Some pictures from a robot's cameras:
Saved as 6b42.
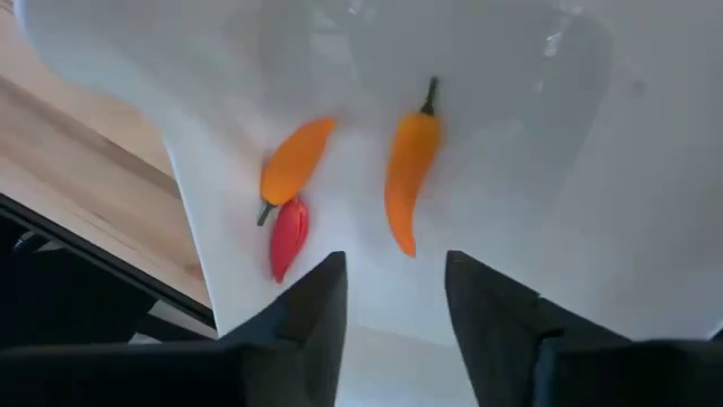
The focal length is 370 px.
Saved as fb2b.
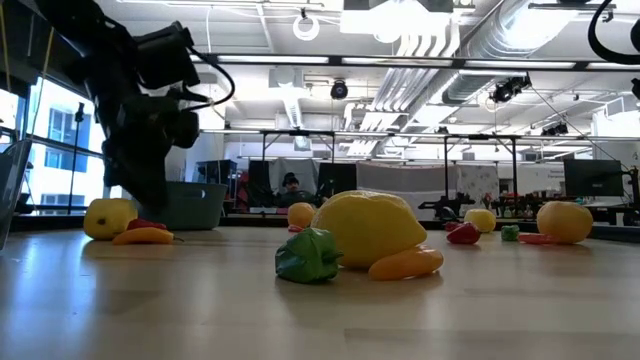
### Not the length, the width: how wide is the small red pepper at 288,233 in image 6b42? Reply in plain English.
The small red pepper at 288,233 in image 6b42 has a width of 0.6 inches.

